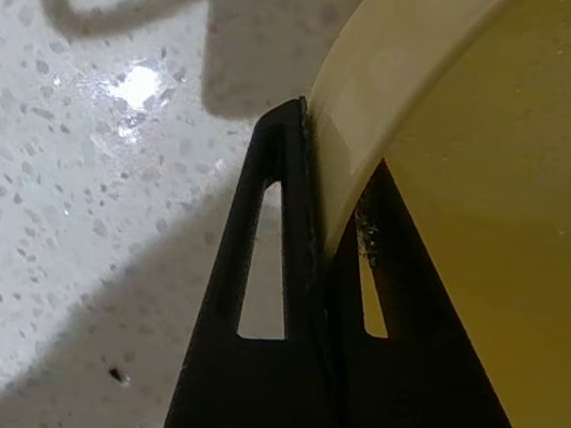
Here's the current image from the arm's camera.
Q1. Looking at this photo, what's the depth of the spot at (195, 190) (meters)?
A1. 0.181 meters

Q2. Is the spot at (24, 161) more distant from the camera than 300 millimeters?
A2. Nope

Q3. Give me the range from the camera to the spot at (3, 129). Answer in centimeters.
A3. 17.3 centimeters

